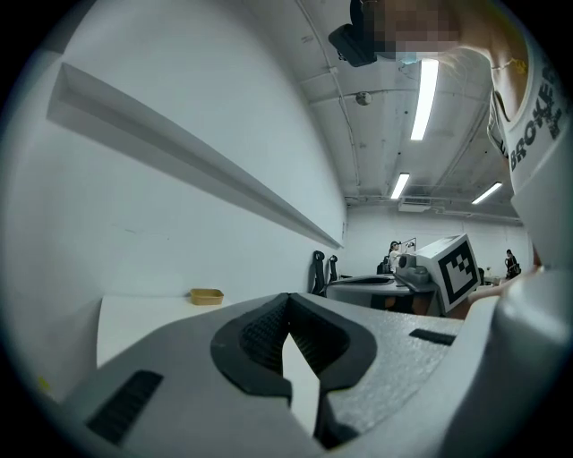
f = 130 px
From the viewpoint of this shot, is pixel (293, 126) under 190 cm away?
Yes
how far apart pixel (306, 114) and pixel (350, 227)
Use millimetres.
4036 mm
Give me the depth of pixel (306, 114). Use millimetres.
1506 mm
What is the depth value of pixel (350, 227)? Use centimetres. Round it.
464 cm
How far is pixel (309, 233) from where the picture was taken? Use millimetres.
2023 mm
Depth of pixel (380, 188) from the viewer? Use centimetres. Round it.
355 cm
